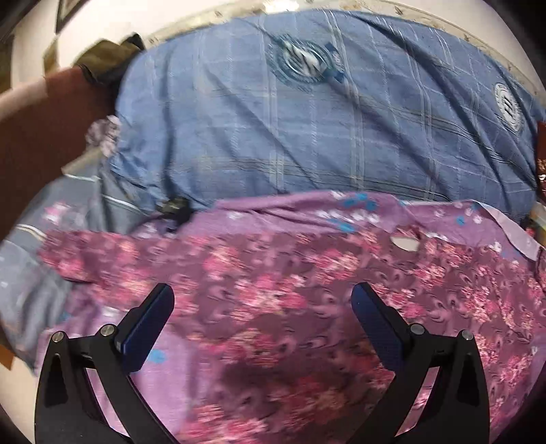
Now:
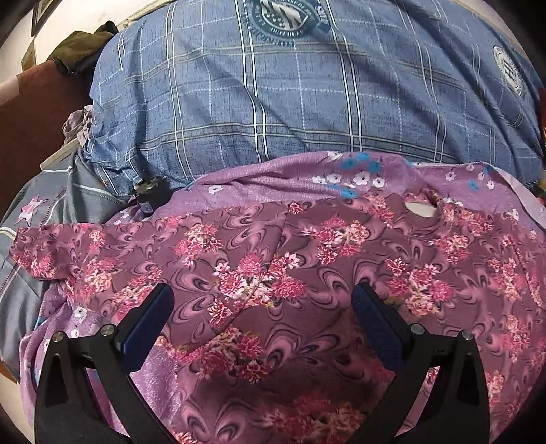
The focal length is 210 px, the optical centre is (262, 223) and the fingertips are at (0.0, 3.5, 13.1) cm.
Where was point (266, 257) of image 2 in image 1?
[278, 277]
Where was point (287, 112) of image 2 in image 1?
[301, 154]
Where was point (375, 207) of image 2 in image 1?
[367, 241]
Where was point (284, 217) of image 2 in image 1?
[293, 246]
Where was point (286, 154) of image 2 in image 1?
[298, 190]
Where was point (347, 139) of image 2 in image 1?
[350, 180]
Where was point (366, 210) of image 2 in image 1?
[359, 244]
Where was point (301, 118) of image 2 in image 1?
[313, 160]
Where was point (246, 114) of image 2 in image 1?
[266, 153]
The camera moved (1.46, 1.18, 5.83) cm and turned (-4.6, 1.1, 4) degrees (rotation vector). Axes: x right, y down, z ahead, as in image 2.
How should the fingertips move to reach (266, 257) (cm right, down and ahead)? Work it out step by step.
Match in image 1: (278, 277)
Lens distortion: small
Corrected for the turn = (278, 277) rotated by (4.6, -1.1, -4) degrees = (277, 258)
Shift in x = 277 − 266 = 11 px
Pixels from centre = 277 − 262 = 15 px
Depth = (focal length × move right − pixels from centre × move ahead) ÷ shift = (210 × 1.46 − 15 × 5.83) ÷ 11 = (306.6 − 87.45) ÷ 11 = 219.15 ÷ 11 = 19.9 cm
Right of the camera = (x − centre x) × depth ÷ focal length = (266 − 262) × 19.9 ÷ 210 = 0.4 cm
Down from the camera = (y − centre y) × depth ÷ focal length = (257 − 223) × 19.9 ÷ 210 = 3.2 cm
Offset = (right, down, depth) − fingertips = (0.4, 3.2, 19.9) − (0.0, 3.5, 13.1) = (0.4, -0.3, 6.8) cm
Between the fingers? no
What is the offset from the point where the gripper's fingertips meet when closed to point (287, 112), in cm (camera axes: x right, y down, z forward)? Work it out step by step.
Match in image 1: (301, 154)
Lens distortion: too large to triangulate
Estimated depth ≈ 27.3 cm
Right of the camera ≈ 3.5 cm
Down from the camera ≈ -16.1 cm
Offset = (right, down, depth) − fingertips = (3.5, -16.1, 27.3) − (0.0, 3.5, 13.1) = (3.5, -19.6, 14.2) cm
Between the fingers? no
